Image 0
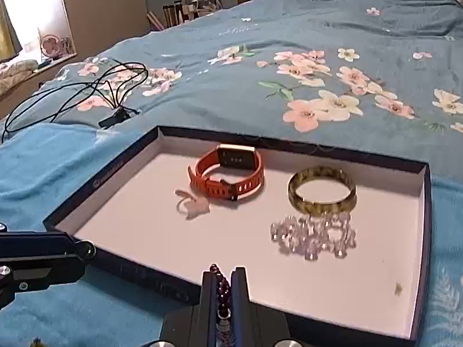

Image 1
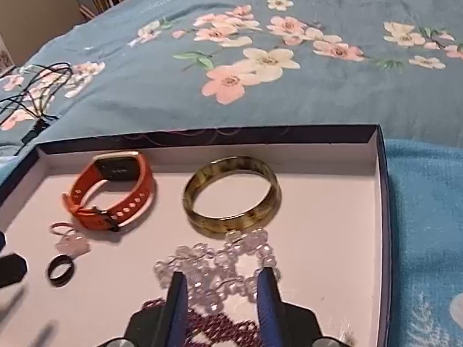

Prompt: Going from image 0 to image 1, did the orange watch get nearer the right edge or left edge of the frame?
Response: left edge

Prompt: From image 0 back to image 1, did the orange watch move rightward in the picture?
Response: no

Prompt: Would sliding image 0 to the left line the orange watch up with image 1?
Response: yes

